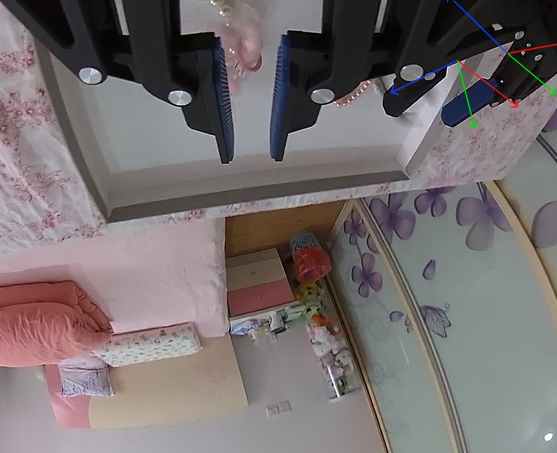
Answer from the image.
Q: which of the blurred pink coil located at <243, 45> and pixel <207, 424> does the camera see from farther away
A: pixel <207, 424>
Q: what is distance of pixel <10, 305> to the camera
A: 681 mm
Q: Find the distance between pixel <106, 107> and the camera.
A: 165 mm
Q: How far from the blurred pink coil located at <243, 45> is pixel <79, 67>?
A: 131 mm
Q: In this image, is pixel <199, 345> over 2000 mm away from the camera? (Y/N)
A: N
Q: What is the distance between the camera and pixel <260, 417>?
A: 1724 mm
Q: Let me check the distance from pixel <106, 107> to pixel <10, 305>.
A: 1038 mm
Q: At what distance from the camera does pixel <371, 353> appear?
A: 1853 mm
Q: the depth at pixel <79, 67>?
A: 52 mm
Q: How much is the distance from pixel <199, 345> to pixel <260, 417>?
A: 696 mm
